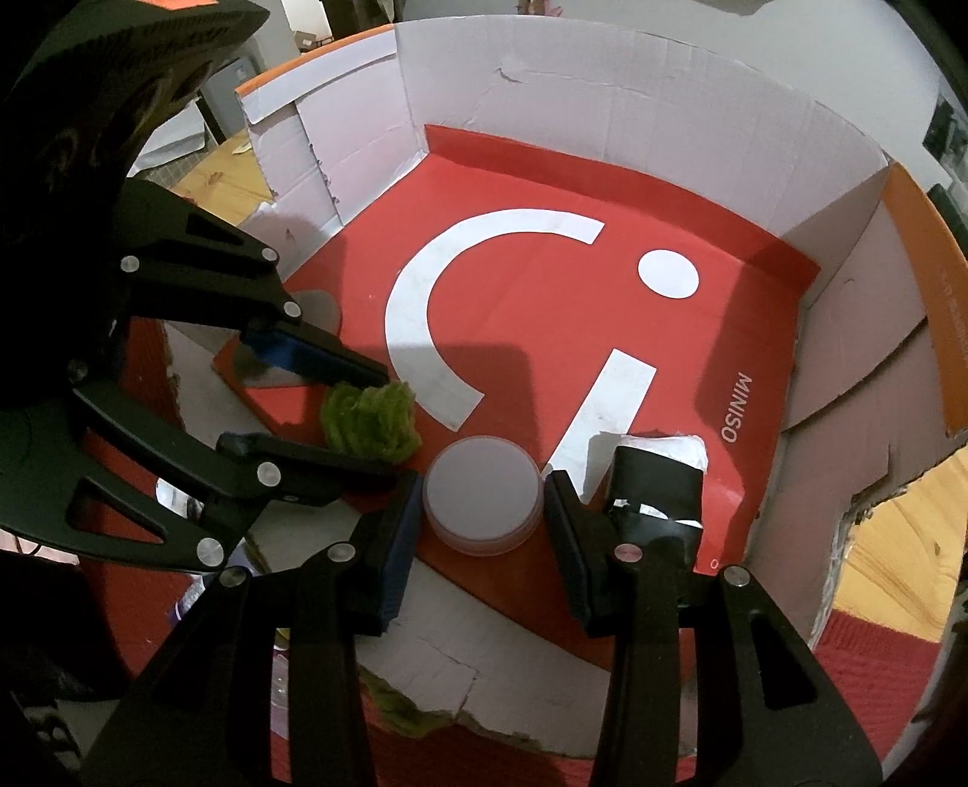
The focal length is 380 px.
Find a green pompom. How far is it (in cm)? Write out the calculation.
Pixel: (368, 424)
Endpoints: (369, 387), (371, 459)
Apparent span = √((371 - 369)² + (459 - 387)²) = 72 px
True span ≈ 2.6 cm
Depth = focal length × true span / apparent span = 380 × 2.6 / 72 = 13.7 cm
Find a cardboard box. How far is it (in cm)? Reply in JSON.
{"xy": [340, 124], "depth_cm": 16.1}
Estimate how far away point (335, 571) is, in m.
0.07
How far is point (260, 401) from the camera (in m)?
0.15
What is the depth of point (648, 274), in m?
0.16
